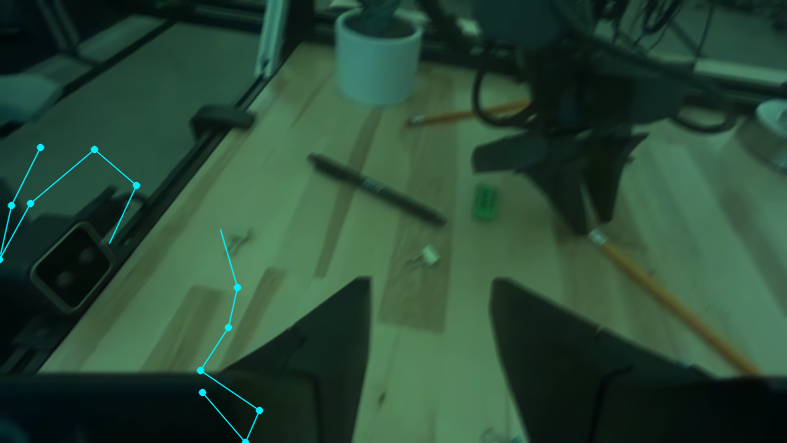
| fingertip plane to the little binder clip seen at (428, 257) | 18.5 centimeters. |
